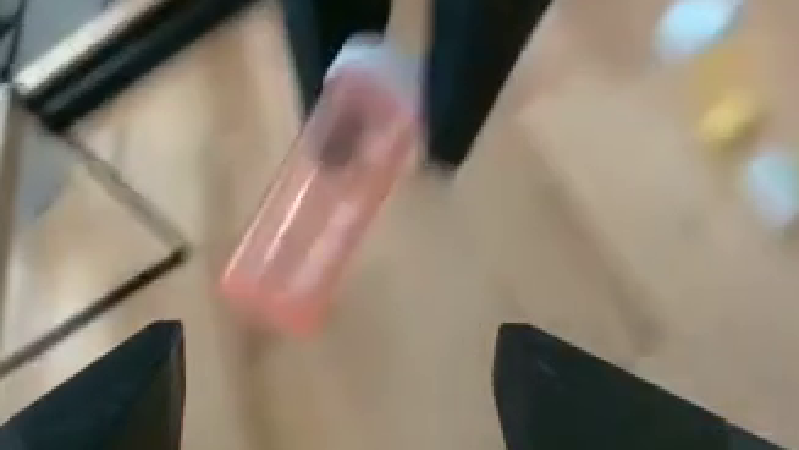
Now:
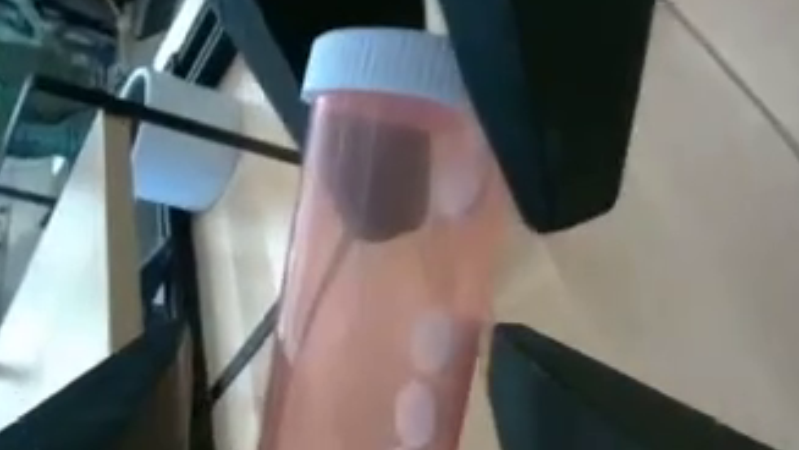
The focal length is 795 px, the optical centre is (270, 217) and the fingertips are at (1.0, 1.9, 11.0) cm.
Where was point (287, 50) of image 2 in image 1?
[322, 42]
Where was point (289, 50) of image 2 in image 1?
[324, 43]
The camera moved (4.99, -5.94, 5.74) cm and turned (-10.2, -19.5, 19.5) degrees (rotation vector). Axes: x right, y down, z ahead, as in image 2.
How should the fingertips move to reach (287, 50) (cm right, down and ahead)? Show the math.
Match in image 1: (322, 42)
Lens distortion: small
Without the rotation = (322, 42) rotated by (10.2, 19.5, -19.5) degrees = (519, -190)
Disparity in y = -190 - 50 = -240 px
Pixels from centre = -190 - 217 = -407 px
Depth = (focal length * move down - pixels from centre * move ahead) / disparity = (795 * (-5.94) - (-407) * 5.74) / (-240) = (-4722.3 - (-2336.18)) / (-240) = -2386.12 / (-240) = 9.9 cm
Right of the camera = (x - centre x) * depth / focal length = (287 - 270) * 9.9 / 795 = 0.2 cm
Down from the camera = (y - centre y) * depth / focal length = (50 - 217) * 9.9 / 795 = -2.1 cm
From the fingertips = (right, down, depth) - fingertips = (0.2, -2.1, 9.9) - (1.0, 1.9, 11.0) = (-0.8, -4.0, -1.1) cm
Between the fingers? no
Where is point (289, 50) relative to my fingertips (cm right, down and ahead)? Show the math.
Match in image 1: (324, 43)
Lens distortion: small
Without the rotation = (324, 43) rotated by (10.2, 19.5, -19.5) degrees = (522, -190)
Disparity in y = -190 - 50 = -240 px
Pixels from centre = -190 - 217 = -407 px
Depth = (focal length * move down - pixels from centre * move ahead) / disparity = (795 * (-5.94) - (-407) * 5.74) / (-240) = (-4722.3 - (-2336.18)) / (-240) = -2386.12 / (-240) = 9.9 cm
Right of the camera = (x - centre x) * depth / focal length = (289 - 270) * 9.9 / 795 = 0.2 cm
Down from the camera = (y - centre y) * depth / focal length = (50 - 217) * 9.9 / 795 = -2.1 cm
From the fingertips = (right, down, depth) - fingertips = (0.2, -2.1, 9.9) - (1.0, 1.9, 11.0) = (-0.8, -4.0, -1.1) cm
Between the fingers? no
